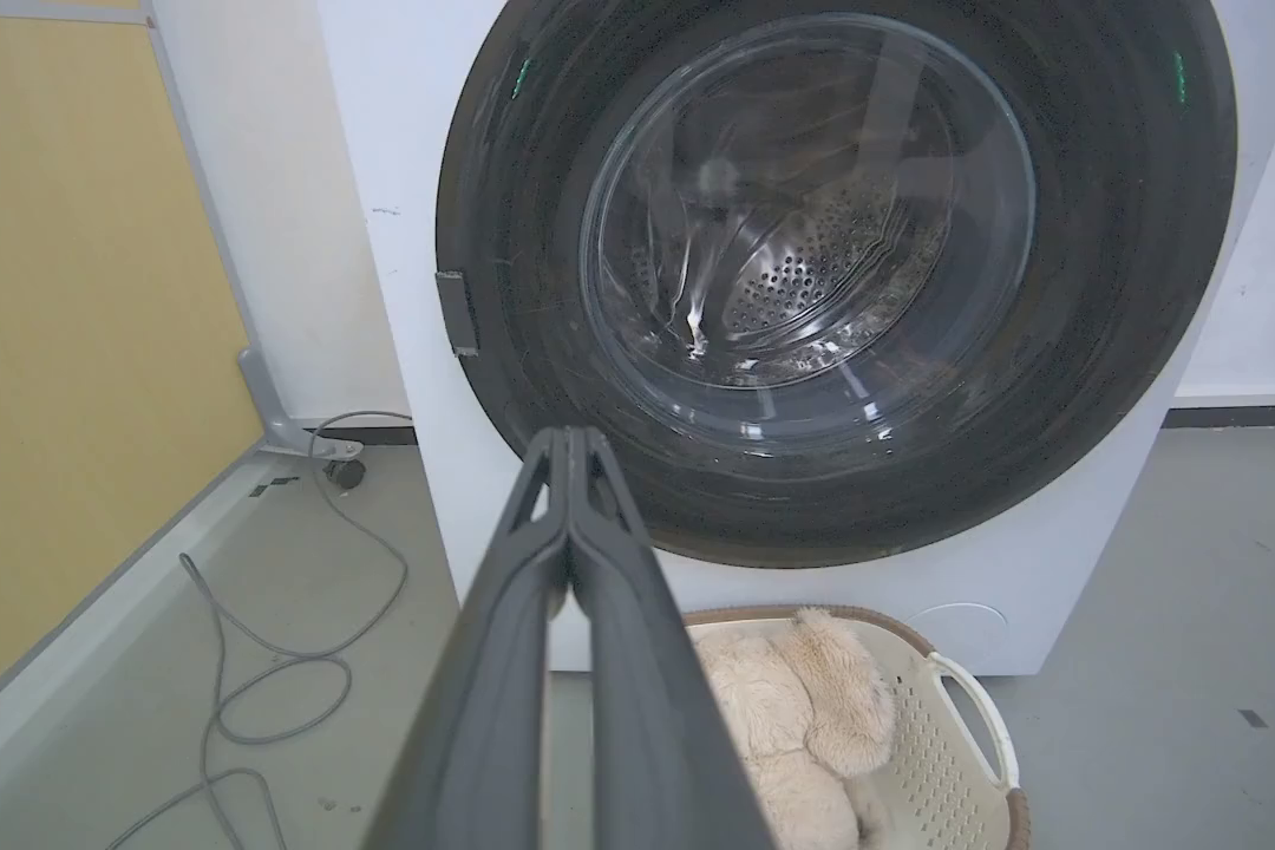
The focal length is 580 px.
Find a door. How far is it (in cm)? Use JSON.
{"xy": [1105, 294], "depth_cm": 35.6}
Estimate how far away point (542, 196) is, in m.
0.386
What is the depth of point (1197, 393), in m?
0.954
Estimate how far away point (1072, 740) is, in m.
0.564
